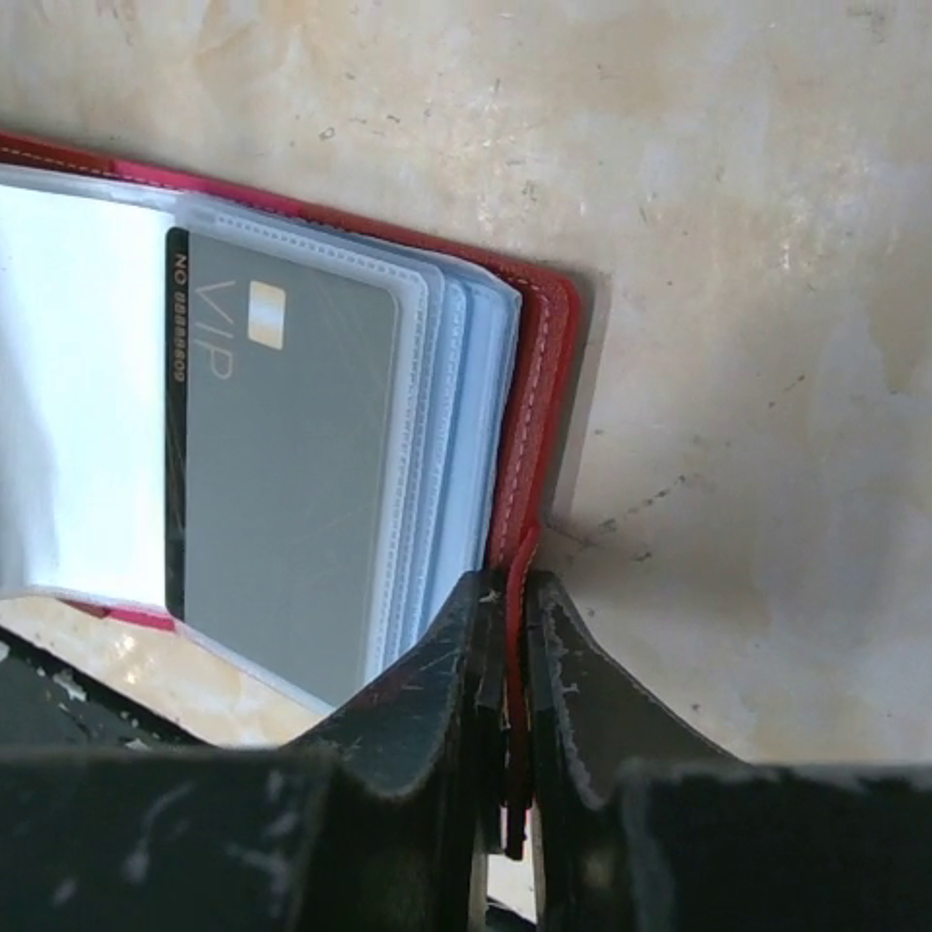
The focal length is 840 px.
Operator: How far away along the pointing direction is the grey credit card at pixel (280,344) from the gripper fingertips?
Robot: 3.3 centimetres
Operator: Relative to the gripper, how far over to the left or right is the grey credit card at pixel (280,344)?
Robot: left 4.2 centimetres
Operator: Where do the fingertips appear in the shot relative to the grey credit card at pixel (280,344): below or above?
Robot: below
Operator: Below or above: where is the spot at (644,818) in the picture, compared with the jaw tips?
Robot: below
